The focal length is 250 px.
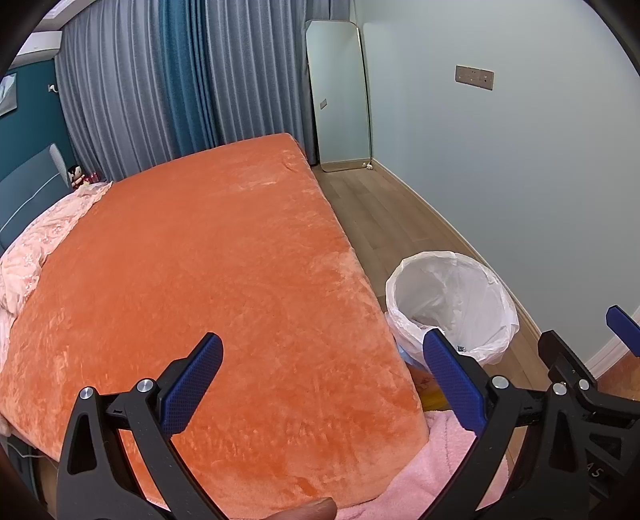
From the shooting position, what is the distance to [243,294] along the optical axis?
464mm

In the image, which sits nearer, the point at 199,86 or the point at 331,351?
the point at 331,351

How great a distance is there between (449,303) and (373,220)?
3.358 ft

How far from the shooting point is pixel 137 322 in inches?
16.38

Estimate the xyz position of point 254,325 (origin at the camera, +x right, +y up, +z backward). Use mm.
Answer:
(-115, -114, -409)

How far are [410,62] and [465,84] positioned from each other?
521mm

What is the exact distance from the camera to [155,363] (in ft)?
1.137

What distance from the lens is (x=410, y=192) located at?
1.623 m

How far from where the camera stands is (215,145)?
1770mm

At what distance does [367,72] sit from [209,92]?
52.70 inches

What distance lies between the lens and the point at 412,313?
56.6 cm

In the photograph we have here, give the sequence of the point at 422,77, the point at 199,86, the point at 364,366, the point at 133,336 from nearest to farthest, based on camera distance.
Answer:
the point at 364,366 → the point at 133,336 → the point at 422,77 → the point at 199,86

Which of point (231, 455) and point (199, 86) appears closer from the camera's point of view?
point (231, 455)

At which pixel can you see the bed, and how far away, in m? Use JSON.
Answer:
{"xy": [200, 280], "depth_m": 0.503}

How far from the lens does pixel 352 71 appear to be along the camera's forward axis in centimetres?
166.6

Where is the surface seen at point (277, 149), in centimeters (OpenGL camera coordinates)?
(-22.9, 58.0, -118.5)

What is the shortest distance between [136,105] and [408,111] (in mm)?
2170

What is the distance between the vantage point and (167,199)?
871mm
